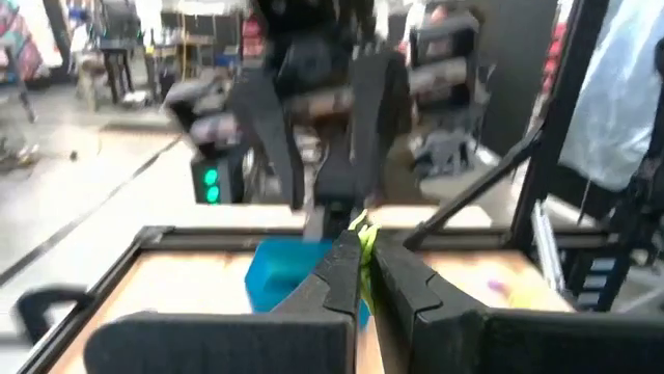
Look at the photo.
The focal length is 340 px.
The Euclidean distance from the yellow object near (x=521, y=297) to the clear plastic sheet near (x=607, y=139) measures eighty-four inches.
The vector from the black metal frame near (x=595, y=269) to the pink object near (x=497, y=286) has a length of eleven inches.
